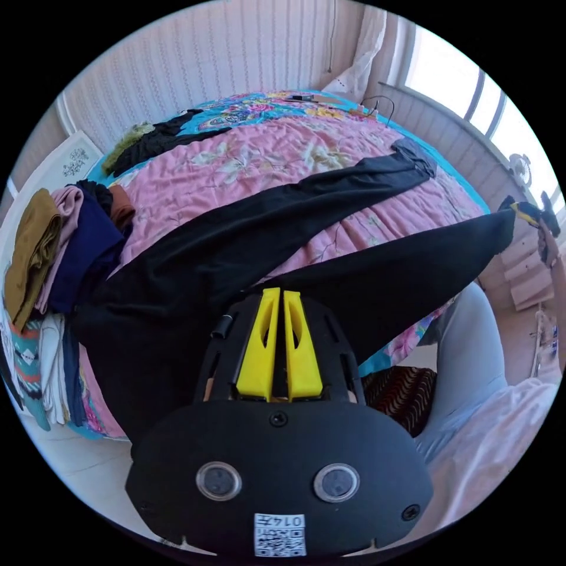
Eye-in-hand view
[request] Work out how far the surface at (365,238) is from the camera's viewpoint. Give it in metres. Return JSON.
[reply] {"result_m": 0.268}
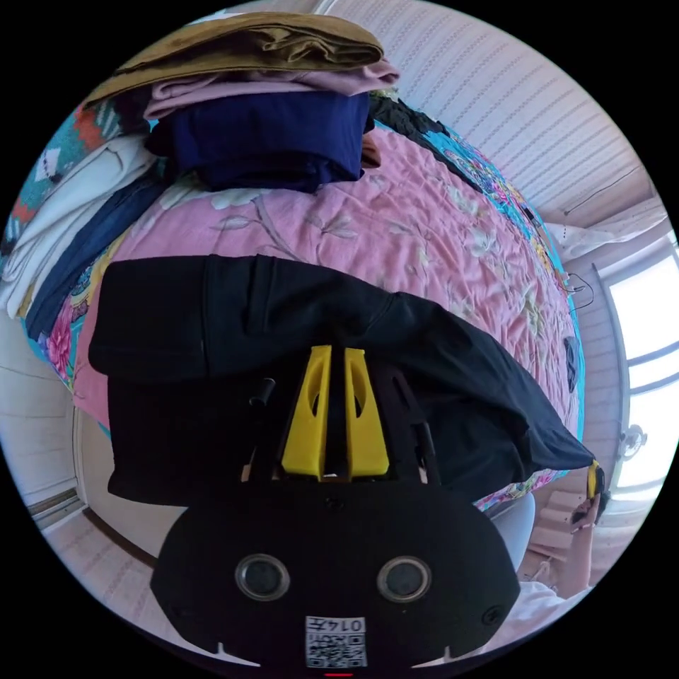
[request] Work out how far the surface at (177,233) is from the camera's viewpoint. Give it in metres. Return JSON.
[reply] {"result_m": 0.140}
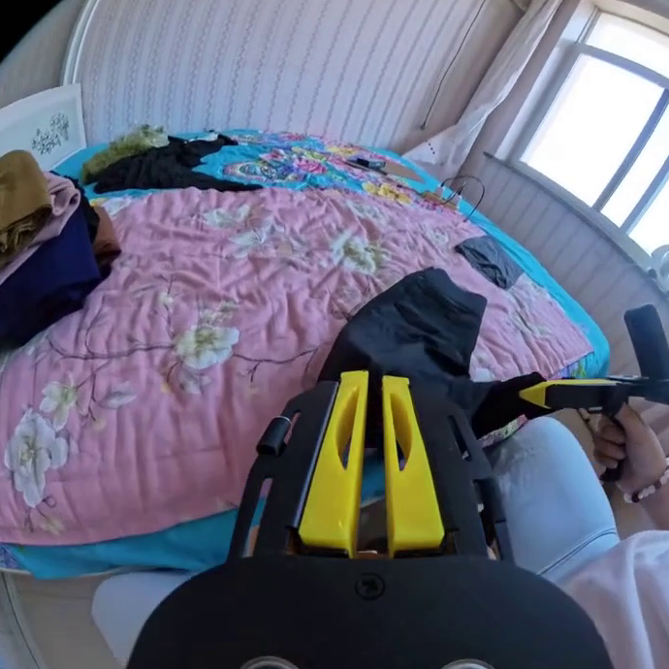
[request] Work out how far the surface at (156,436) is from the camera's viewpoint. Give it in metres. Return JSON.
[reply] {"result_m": 0.263}
